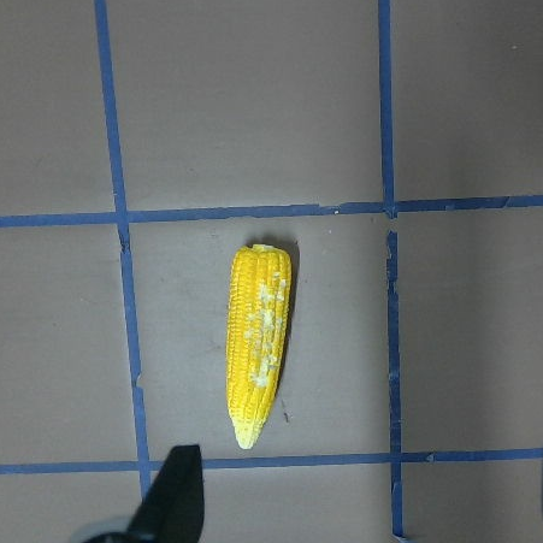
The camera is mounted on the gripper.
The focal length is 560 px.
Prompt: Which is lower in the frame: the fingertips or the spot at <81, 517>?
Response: the spot at <81, 517>

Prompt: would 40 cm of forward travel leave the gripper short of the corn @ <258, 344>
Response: no

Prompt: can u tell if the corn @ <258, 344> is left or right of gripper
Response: left

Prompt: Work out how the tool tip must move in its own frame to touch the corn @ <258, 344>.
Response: left: 7.1 cm, down: 5.3 cm and forward: 30.8 cm

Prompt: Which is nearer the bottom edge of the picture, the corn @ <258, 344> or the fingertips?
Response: the fingertips

